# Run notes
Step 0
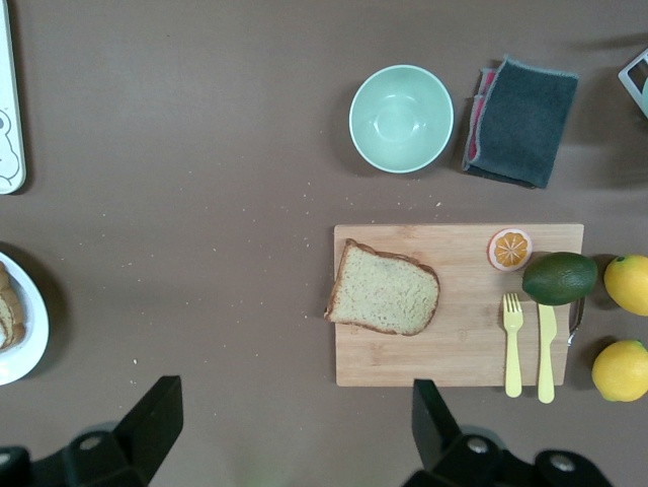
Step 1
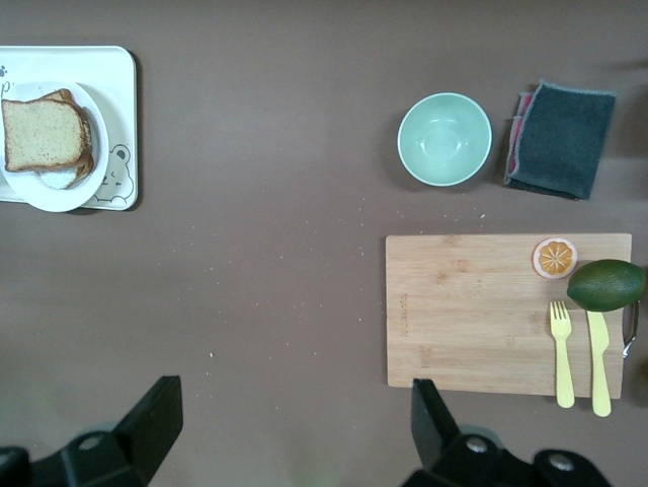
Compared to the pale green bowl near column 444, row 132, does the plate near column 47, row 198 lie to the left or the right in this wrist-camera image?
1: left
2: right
1
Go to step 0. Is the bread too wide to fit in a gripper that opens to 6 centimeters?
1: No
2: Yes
2
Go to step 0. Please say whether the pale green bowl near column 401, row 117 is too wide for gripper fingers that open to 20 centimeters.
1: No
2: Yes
1
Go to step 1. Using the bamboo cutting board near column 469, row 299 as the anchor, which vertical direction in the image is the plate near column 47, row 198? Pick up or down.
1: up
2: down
1
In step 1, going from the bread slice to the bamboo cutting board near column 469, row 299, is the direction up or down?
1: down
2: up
1
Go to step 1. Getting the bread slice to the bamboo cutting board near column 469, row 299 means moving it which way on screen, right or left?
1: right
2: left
1
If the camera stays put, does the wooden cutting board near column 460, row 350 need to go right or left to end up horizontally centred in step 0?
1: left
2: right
1
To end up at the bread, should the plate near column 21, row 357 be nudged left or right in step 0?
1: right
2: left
1
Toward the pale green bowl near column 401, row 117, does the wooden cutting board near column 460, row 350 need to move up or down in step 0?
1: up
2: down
1
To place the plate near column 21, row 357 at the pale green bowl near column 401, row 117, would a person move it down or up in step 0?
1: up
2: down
1
